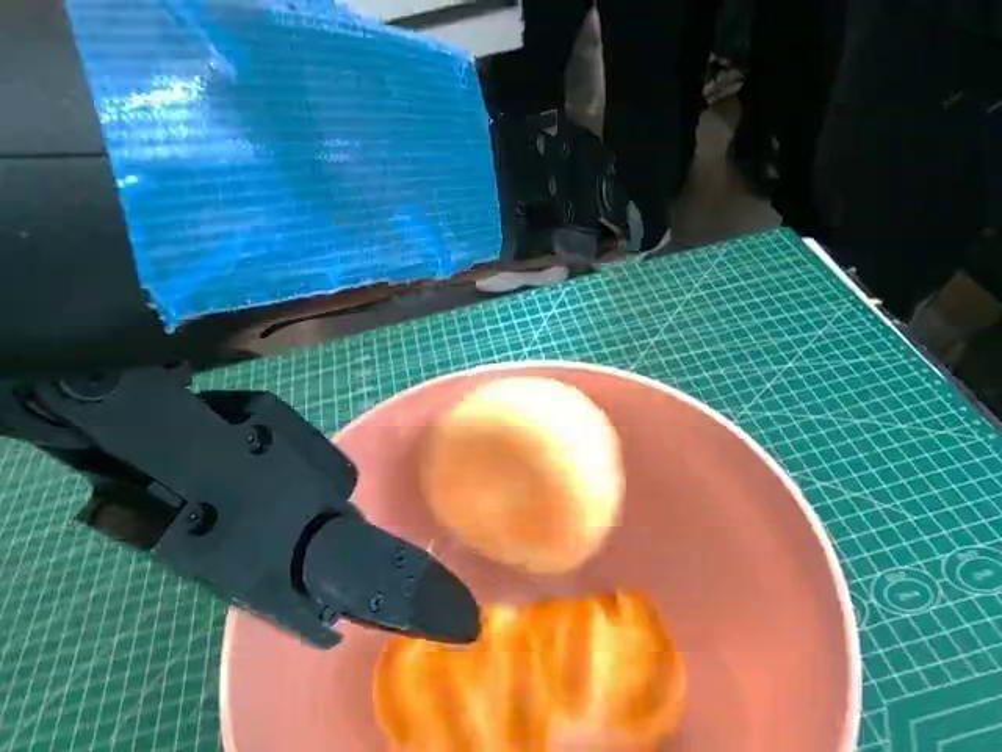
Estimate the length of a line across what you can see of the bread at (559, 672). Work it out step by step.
Real span ≈ 11.0 cm
Endpoints: (374, 672), (684, 672)
Apparent span = 684 - 374 = 310 px
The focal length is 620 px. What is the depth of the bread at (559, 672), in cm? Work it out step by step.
Distance = focal length · real span / apparent span = 620 · 11.0 / 310 = 22.0 cm
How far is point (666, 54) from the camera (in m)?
1.061
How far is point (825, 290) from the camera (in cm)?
40.1
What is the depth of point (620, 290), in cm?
42.9
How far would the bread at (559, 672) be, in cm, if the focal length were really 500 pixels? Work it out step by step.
Distance = focal length · real span / apparent span = 500 · 11.0 / 310 = 17.7 cm
